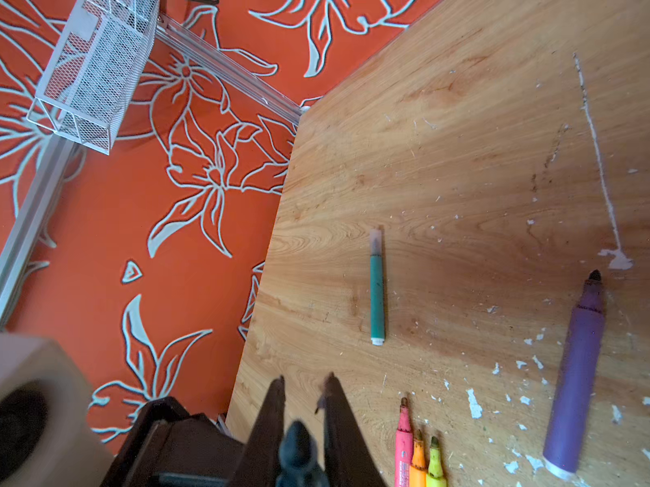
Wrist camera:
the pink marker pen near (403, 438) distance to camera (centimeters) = 25.9
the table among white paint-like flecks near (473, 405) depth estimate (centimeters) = 23.7
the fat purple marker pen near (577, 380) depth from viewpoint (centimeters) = 18.6
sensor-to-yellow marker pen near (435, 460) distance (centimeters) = 23.8
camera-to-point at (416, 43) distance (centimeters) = 42.2
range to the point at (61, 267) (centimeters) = 45.5
